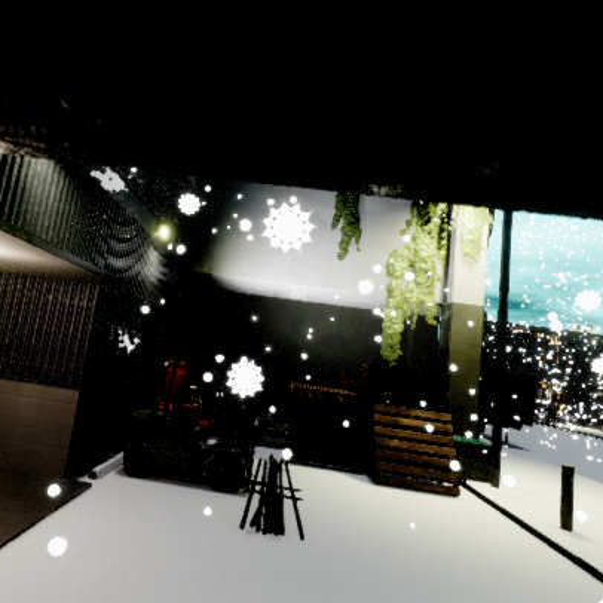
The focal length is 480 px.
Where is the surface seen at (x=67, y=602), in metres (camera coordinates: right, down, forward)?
(-2.27, 2.89, 4.55)

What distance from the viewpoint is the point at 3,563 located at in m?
5.02

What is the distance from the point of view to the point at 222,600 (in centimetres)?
516

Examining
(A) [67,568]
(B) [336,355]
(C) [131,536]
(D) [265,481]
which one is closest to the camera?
(A) [67,568]

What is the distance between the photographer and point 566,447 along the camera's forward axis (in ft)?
97.8

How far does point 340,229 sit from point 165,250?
20.4 feet

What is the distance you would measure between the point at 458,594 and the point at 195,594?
3393 mm

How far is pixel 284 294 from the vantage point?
738 inches

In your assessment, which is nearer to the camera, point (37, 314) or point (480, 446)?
point (37, 314)

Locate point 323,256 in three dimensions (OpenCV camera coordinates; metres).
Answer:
(0.65, -1.56, 15.98)

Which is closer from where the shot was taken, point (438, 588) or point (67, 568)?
point (67, 568)

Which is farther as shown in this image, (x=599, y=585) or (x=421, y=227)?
(x=421, y=227)

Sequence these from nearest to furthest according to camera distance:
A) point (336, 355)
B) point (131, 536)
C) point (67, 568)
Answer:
point (67, 568)
point (131, 536)
point (336, 355)

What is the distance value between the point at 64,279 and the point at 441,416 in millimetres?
9645

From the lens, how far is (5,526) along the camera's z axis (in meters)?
5.76

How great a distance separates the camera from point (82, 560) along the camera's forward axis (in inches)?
214

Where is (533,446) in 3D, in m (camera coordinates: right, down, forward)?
(12.34, 7.69, 27.79)

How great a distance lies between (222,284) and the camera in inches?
708

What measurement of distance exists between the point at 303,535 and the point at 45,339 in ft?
17.9

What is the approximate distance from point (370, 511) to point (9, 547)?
20.7ft

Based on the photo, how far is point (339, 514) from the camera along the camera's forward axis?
8936mm

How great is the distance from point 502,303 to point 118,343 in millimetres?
10082

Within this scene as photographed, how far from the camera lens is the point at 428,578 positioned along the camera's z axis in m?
6.80
